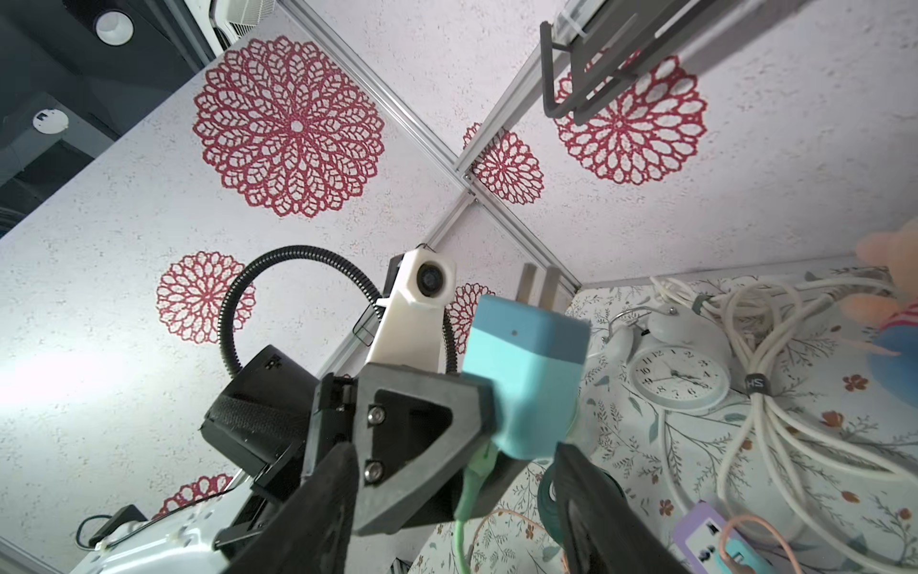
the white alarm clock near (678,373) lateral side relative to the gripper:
right
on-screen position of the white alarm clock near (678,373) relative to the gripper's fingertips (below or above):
above
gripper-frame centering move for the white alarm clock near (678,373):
right 26.6cm / down 17.6cm
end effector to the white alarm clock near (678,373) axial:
23.8cm
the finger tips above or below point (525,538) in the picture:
above
